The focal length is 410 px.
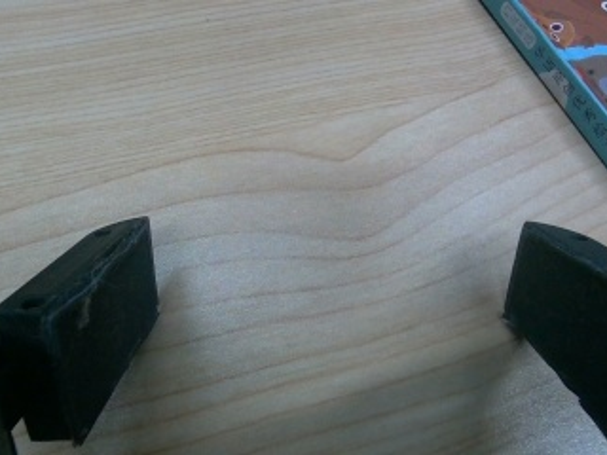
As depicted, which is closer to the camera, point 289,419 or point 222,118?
point 289,419

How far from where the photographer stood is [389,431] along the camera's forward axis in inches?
3.38

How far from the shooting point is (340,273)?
3.98 inches

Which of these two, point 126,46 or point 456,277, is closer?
point 456,277

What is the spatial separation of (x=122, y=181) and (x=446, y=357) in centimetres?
9.4

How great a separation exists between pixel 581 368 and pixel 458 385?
0.082ft

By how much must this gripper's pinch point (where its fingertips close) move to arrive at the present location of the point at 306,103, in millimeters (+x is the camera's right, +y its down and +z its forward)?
(-7, -45, 13)

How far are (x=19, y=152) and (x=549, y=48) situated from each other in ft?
0.529

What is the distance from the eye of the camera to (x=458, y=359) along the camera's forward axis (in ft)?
0.305

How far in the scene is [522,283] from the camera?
86 millimetres

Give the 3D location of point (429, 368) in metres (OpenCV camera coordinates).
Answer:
(0.028, 0.031, 0.092)

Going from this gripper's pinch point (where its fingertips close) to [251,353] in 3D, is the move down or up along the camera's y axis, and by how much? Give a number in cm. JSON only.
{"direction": "down", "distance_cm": 2.2}

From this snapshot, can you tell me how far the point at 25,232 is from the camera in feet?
0.340

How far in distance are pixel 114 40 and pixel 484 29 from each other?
12.6cm

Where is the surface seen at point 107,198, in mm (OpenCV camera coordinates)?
(-53, -8, 109)

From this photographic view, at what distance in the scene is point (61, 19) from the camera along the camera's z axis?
0.460 ft

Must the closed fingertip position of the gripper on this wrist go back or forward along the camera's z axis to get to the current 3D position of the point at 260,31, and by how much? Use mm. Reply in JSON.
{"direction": "forward", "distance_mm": 27}

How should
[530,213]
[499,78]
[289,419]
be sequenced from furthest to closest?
[499,78] > [530,213] > [289,419]

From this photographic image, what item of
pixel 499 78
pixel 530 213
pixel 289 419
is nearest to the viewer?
pixel 289 419

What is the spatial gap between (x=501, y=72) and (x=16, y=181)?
0.150m

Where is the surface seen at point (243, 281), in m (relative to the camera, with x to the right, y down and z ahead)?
(-0.015, 0.013, 0.100)

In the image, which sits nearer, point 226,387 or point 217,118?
point 226,387

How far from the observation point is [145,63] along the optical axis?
131mm

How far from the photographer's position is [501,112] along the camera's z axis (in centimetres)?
12.6

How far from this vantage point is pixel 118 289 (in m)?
0.071

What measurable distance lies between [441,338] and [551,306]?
0.082 feet

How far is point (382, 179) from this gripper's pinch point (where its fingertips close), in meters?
0.024
